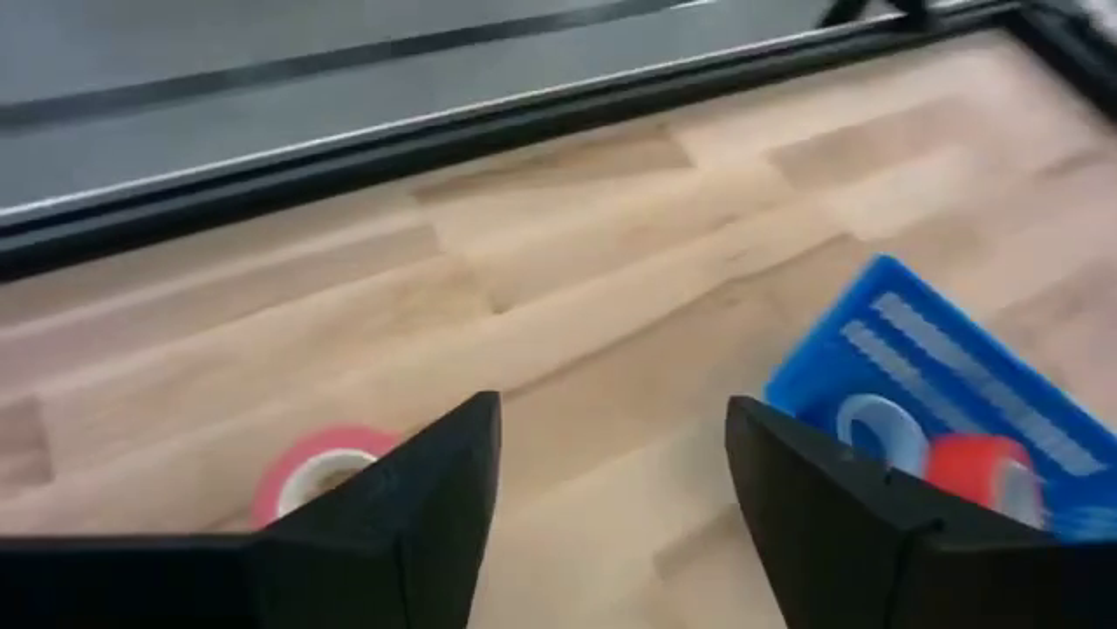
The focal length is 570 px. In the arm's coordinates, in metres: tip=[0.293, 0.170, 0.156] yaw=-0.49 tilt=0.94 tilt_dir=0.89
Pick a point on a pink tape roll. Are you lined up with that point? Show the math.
Pink tape roll: pixel (339, 451)
Spot straight below the gripper: (503, 552)
Offset right in the picture ≈ -0.069 m
Offset up in the picture ≈ 0.032 m
Picture right, in the arm's axes = (cos(yaw), sin(yaw)) = (cos(-0.49), sin(-0.49)) = (0.882, -0.471)
Picture up, in the arm's axes = (-sin(yaw), cos(yaw)) = (0.471, 0.882)
Move = offset right × picture right + offset up × picture up = -0.069 × (0.882, -0.471) + 0.032 × (0.471, 0.882) = (-0.046, 0.061) m
Goal = tip + move = (0.293, 0.170) + (-0.046, 0.061) = (0.247, 0.231) m
Distance to move = √((-0.046)² + 0.061²) = 0.076 m
Lined up (within 0.02 m)? 0.076 ≥ 0.02, so no
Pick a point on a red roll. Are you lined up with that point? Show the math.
Red roll: pixel (979, 463)
Spot straight below the gripper: (503, 552)
Offset right in the picture ≈ 0.191 m
Offset up in the picture ≈ 0.031 m
Picture right, in the arm's axes = (cos(yaw), sin(yaw)) = (cos(-0.49), sin(-0.49)) = (0.882, -0.471)
Picture up, in the arm's axes = (-sin(yaw), cos(yaw)) = (0.471, 0.882)
Move = offset right × picture right + offset up × picture up = 0.191 × (0.882, -0.471) + 0.031 × (0.471, 0.882) = (0.183, -0.063) m
Goal = tip + move = (0.293, 0.170) + (0.183, -0.063) = (0.476, 0.107) m
Distance to move = √(0.183² + (-0.063)²) = 0.194 m
Lined up (within 0.02 m)? 0.194 ≥ 0.02, so no
